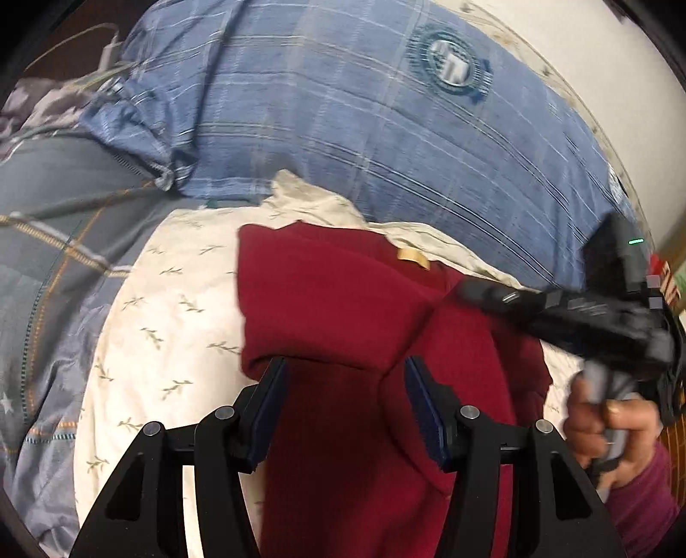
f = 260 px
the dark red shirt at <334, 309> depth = 0.233 m
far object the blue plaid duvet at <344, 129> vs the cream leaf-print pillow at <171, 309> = the blue plaid duvet
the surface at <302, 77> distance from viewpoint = 0.293 m
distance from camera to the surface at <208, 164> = 0.337 m
